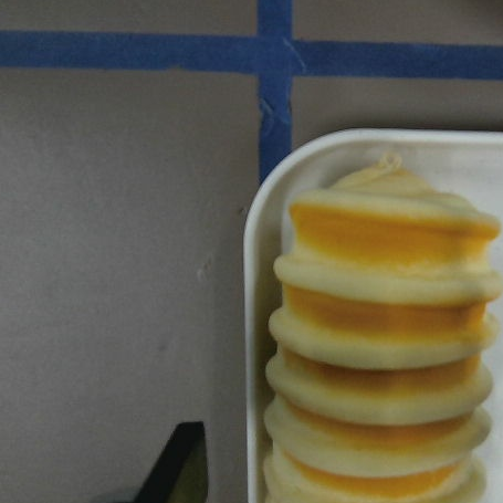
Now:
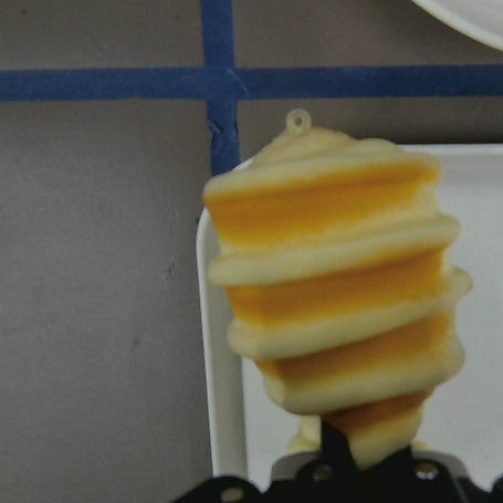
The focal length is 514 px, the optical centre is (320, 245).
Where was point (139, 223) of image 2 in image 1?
[173, 213]
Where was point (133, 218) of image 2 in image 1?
[166, 206]
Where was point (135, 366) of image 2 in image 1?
[160, 374]
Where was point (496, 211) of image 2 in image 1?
out of view
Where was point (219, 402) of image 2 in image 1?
[257, 416]
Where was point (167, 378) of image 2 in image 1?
[196, 388]
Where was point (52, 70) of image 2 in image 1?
[80, 32]
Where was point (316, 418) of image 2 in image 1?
moved
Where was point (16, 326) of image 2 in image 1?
[23, 328]
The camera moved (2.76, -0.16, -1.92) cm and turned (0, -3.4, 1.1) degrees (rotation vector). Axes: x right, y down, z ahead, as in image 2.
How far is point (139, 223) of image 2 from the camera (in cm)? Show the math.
Match in image 1: (173, 213)
Lens distortion: small
Without the rotation = (173, 213) rotated by (0, 3.4, -1.1) degrees = (205, 216)
Parallax in x = 205 - 139 = 66 px
Pixels from centre = 205 - 320 = -115 px
Depth = (focal length * move right - pixels from centre * move ahead) / parallax = (514 * 2.76 - (-115) * (-1.92)) / 66 = (1418.64 - 220.8) / 66 = 1197.84 / 66 = 18.1 cm
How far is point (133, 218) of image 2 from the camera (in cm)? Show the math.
Match in image 1: (166, 206)
Lens distortion: small
Without the rotation = (166, 206) rotated by (0, 3.4, -1.1) degrees = (198, 209)
Parallax in x = 198 - 133 = 65 px
Pixels from centre = 198 - 320 = -122 px
Depth = (focal length * move right - pixels from centre * move ahead) / parallax = (514 * 2.76 - (-122) * (-1.92)) / 65 = (1418.64 - 234.24) / 65 = 1184.4 / 65 = 18.2 cm
